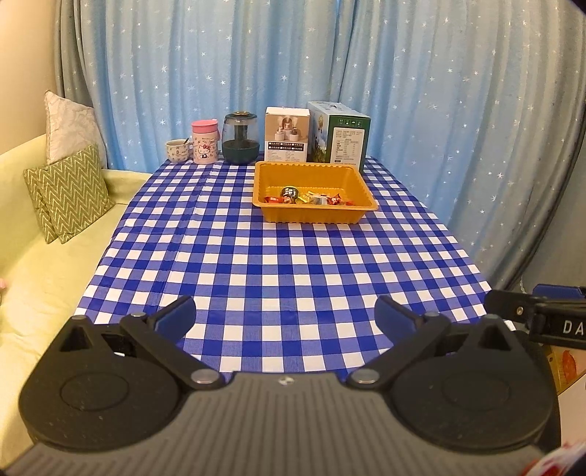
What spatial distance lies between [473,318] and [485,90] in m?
0.985

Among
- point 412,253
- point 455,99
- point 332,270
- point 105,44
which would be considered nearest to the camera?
point 332,270

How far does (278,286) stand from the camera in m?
0.462

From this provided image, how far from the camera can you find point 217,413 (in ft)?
0.154

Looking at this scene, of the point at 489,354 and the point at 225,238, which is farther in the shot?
the point at 225,238

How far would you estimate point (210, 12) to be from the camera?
813 millimetres

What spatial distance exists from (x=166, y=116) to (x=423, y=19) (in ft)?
3.912

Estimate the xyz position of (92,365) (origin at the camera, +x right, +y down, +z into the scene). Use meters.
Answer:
(-0.052, 0.036, 0.053)

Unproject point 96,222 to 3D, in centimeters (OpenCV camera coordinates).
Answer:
(-93.5, -4.5, 112.2)

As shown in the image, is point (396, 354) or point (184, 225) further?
point (184, 225)

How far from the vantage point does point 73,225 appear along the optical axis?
1014 millimetres

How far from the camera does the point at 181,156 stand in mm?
870

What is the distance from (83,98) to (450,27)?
6.163ft

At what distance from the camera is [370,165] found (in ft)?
3.117

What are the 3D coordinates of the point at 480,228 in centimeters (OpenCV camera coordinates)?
(95.9, -1.4, 108.9)

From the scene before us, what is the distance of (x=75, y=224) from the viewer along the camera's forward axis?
1025 mm

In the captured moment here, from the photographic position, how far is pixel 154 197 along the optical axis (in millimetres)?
673

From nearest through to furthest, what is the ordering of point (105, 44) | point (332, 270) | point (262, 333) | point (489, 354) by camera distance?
point (489, 354) → point (262, 333) → point (332, 270) → point (105, 44)

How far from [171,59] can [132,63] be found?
269mm

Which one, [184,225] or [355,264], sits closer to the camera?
[355,264]

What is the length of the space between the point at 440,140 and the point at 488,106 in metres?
0.293

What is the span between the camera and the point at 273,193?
71.3 cm

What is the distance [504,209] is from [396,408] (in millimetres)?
1397
